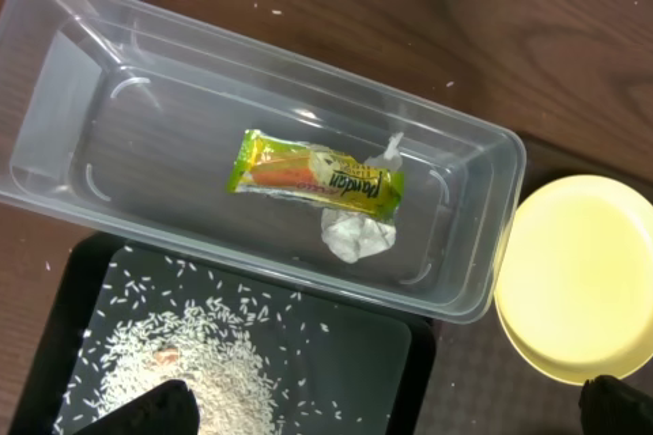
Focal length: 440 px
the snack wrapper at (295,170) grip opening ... 5 cm
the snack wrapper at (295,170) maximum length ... 13 cm
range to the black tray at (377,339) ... 38 cm
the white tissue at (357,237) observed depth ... 34 cm
